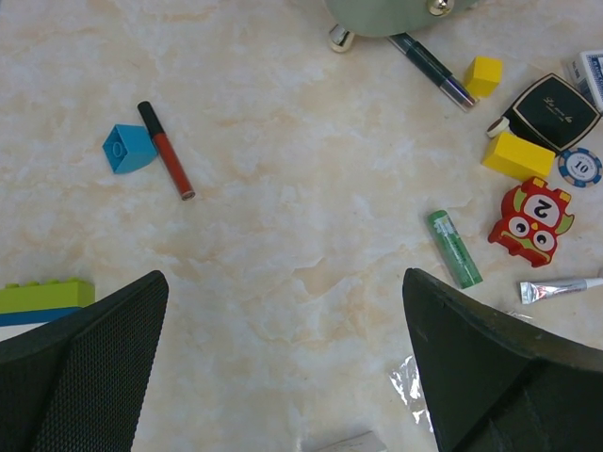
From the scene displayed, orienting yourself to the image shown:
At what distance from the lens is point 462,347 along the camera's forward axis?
0.332 ft

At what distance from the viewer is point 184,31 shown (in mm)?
412

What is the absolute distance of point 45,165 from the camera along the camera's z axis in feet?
1.20

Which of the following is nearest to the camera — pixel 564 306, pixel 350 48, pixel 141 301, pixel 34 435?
pixel 34 435

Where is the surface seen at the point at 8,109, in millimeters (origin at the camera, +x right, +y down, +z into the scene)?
(-284, -113, 379)

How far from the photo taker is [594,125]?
1.253 feet

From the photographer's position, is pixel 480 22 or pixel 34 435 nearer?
pixel 34 435

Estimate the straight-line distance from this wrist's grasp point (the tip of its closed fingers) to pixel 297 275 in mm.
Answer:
202

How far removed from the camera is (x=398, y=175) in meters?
0.38

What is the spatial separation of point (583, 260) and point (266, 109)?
12.51 inches

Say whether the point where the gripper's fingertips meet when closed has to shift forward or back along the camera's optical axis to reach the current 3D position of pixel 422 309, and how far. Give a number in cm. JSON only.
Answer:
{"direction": "back", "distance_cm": 2.0}

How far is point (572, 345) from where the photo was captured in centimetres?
8.3

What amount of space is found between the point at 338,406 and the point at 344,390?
0.51 inches

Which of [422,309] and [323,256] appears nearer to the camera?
[422,309]

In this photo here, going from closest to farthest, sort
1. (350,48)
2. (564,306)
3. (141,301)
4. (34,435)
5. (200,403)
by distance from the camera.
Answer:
(34,435)
(141,301)
(200,403)
(564,306)
(350,48)

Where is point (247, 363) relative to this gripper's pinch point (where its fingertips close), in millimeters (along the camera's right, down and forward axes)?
(-38, 92, 179)

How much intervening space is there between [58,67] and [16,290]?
22.9 centimetres

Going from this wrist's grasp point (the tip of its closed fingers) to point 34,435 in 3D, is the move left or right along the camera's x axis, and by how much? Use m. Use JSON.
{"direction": "left", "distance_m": 0.040}

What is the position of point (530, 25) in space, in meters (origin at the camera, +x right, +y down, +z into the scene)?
(0.240, -0.210, 0.433)

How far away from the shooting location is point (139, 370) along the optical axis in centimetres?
11.8

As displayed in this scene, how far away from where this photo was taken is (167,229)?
355 millimetres

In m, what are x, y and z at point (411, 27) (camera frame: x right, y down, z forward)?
(0.104, -0.189, 0.390)

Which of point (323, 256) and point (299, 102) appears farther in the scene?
point (299, 102)

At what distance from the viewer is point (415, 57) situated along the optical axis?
40.3cm

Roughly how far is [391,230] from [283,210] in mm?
98

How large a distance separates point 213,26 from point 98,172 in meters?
0.19

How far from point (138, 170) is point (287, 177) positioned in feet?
0.45
